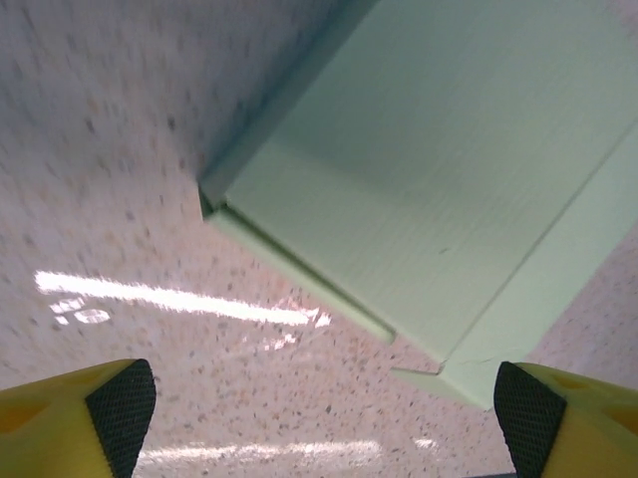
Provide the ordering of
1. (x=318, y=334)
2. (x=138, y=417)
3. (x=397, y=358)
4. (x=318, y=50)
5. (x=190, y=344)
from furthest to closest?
(x=397, y=358)
(x=318, y=334)
(x=190, y=344)
(x=318, y=50)
(x=138, y=417)

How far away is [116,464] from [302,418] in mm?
156

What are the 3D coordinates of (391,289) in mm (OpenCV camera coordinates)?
(26, 18, 138)

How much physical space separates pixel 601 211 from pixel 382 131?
0.098 meters

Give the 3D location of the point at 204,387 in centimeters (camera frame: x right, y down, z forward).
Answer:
(-5.6, 7.3, 19.0)

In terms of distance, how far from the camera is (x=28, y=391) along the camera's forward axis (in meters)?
0.072

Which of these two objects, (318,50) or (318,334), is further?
(318,334)

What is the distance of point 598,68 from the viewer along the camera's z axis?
0.141 m

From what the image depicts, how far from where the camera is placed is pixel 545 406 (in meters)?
0.074

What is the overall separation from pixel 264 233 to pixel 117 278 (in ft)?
0.237

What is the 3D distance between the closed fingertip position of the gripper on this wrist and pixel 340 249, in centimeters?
5.1

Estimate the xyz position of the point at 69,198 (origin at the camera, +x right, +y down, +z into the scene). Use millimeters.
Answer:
(-92, -15, 142)

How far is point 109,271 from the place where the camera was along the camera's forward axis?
6.12 inches

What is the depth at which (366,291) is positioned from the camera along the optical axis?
0.450 feet

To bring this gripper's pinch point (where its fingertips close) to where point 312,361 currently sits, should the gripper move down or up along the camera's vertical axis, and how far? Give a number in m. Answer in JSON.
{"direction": "down", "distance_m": 0.033}

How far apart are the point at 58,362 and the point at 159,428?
0.058m

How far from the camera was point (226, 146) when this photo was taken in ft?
0.518

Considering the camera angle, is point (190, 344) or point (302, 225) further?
point (190, 344)

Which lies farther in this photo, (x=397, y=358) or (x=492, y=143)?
(x=397, y=358)

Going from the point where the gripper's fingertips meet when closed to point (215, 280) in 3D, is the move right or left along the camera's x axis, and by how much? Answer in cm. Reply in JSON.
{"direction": "left", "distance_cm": 4.8}

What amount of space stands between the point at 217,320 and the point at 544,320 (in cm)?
14.2

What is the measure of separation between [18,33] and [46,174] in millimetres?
45

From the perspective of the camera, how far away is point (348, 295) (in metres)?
0.138

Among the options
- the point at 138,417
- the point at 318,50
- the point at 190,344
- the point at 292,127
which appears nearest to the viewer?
the point at 138,417

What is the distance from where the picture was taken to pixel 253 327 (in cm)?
19.0

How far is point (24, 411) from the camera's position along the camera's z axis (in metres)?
0.070

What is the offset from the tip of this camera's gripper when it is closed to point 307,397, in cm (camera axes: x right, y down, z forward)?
(-0.8, 5.5, 12.4)
